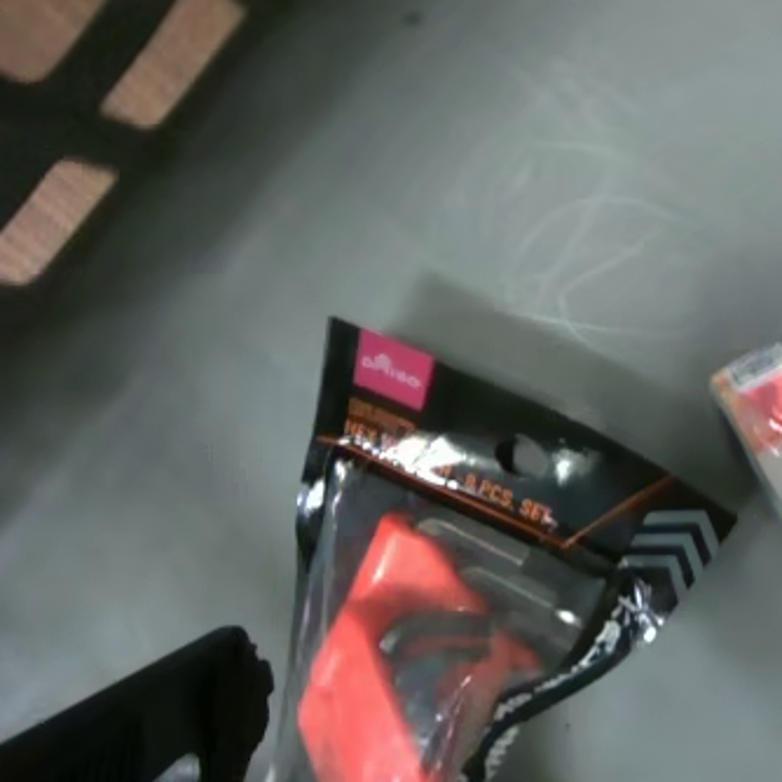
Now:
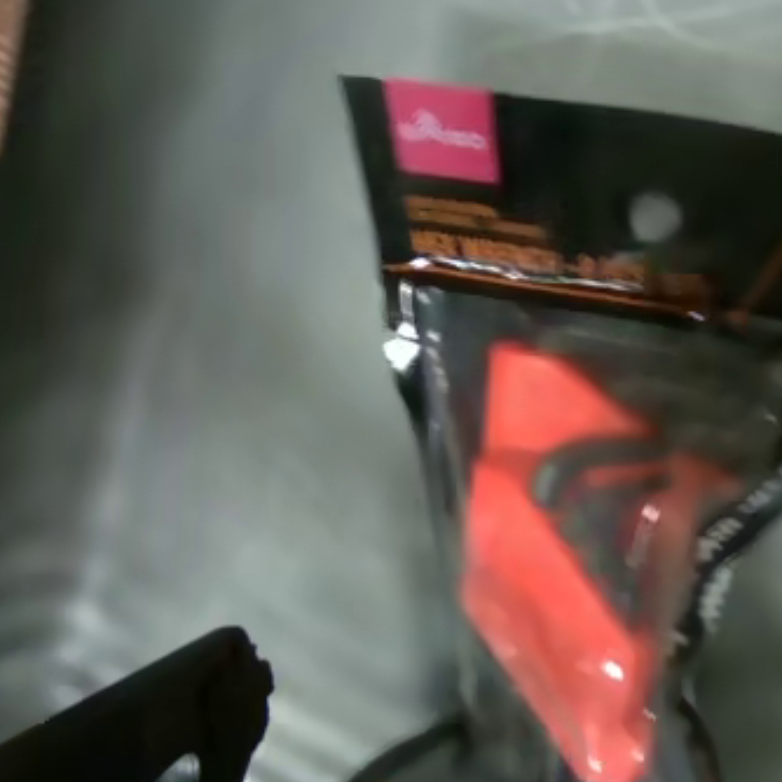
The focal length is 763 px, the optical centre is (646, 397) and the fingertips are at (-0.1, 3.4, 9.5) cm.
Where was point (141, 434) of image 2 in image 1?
[53, 500]
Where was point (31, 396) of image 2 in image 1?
out of view
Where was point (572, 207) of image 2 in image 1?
[470, 440]
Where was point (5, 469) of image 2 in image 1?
out of view
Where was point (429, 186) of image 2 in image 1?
[370, 397]
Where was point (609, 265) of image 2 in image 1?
[487, 484]
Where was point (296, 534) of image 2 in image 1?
[157, 621]
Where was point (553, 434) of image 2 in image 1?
[409, 599]
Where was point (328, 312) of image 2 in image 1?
[257, 450]
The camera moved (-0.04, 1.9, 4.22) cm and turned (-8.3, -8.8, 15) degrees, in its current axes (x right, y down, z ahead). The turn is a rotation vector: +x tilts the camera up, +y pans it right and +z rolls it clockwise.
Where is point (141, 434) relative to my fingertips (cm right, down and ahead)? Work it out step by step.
Match in image 1: (53, 500)
Lens distortion: small
With the camera's turn undone = (53, 500) rotated by (8.3, 8.8, -15) degrees = (257, 504)
Shift in x = 257 - 141 = 116 px
Pixels from centre = 257 - 646 = -389 px
Depth = (focal length * move right - pixels from centre * move ahead) / shift = (763 * (-0.04) - (-389) * 4.22) / 116 = (-30.52 - (-1641.58)) / 116 = 1611.06 / 116 = 13.9 cm
Right of the camera = (x - centre x) * depth / focal length = (141 - 646) * 13.9 / 763 = -9.2 cm
Down from the camera = (y - centre y) * depth / focal length = (434 - 397) * 13.9 / 763 = 0.7 cm
Offset = (right, down, depth) - fingertips = (-9.2, 0.7, 13.9) - (-0.1, 3.4, 9.5) = (-9.1, -2.7, 4.4) cm
Between the fingers? no
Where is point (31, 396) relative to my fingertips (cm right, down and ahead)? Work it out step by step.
Match in image 1: out of view, so can't triangulate
Estimated depth: about 13.1 cm
Right of the camera = (x - centre x) * depth / focal length = (31 - 646) * 13.1 / 763 = -10.6 cm
Down from the camera = (y - centre y) * depth / focal length = (396 - 397) * 13.1 / 763 = 0.0 cm
Offset = (right, down, depth) - fingertips = (-10.6, 0.0, 13.1) - (-0.1, 3.4, 9.5) = (-10.5, -3.4, 3.6) cm
Between the fingers? no
